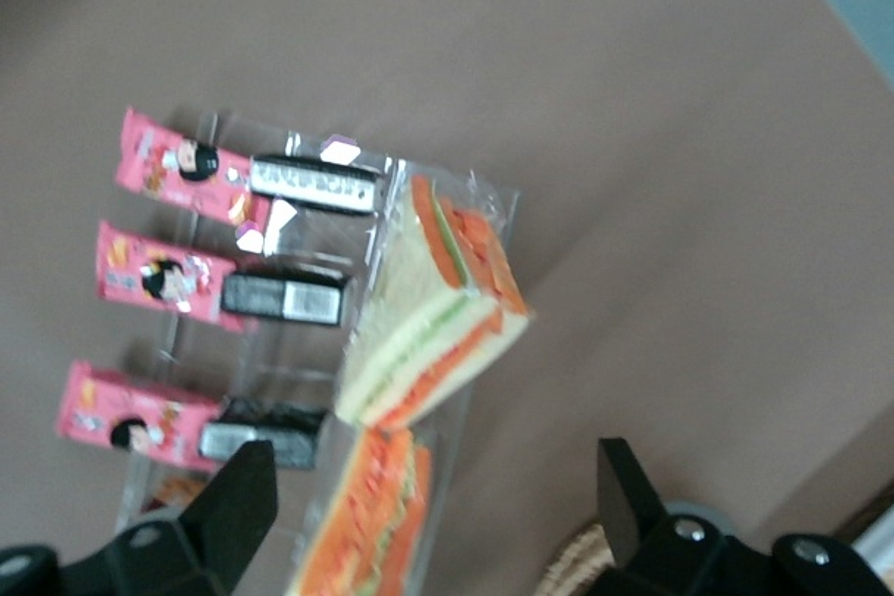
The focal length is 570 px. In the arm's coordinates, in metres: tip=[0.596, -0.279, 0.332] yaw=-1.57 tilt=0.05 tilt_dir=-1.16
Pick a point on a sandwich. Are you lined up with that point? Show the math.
Sandwich: pixel (369, 515)
Going straight down, the gripper lands at: (447, 343)
Gap right in the picture ~ -0.043 m
Gap up in the picture ~ -0.097 m
Picture right, in the arm's axes = (cos(yaw), sin(yaw)) = (cos(-1.57), sin(-1.57)) = (0.001, -1.000)
Picture up, in the arm's axes = (-sin(yaw), cos(yaw)) = (1.000, 0.001)
Move = gap right * picture right + gap up * picture up = -0.043 * (0.001, -1.000) + (-0.097) * (1.000, 0.001) = (-0.097, 0.043) m
Goal = tip + move = (0.596, -0.279) + (-0.097, 0.043) = (0.499, -0.236) m
Distance to move = sqrt((-0.097)**2 + 0.043**2) = 0.106 m
Lined up (within 0.02 m)? 0.106 >= 0.02, so no
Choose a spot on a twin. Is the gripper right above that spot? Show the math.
Twin: pixel (441, 302)
Going straight down, the gripper lands at: (447, 343)
Gap right in the picture ~ -0.001 m
Gap up in the picture ~ 0.023 m
Picture right, in the arm's axes = (cos(yaw), sin(yaw)) = (cos(-1.57), sin(-1.57)) = (0.001, -1.000)
Picture up, in the arm's axes = (-sin(yaw), cos(yaw)) = (1.000, 0.001)
Move = gap right * picture right + gap up * picture up = -0.001 * (0.001, -1.000) + 0.023 * (1.000, 0.001) = (0.023, 0.001) m
Goal = tip + move = (0.596, -0.279) + (0.023, 0.001) = (0.619, -0.278) m
Distance to move = sqrt(0.023**2 + 0.001**2) = 0.023 m
Lined up (within 0.02 m)? 0.023 >= 0.02, so no
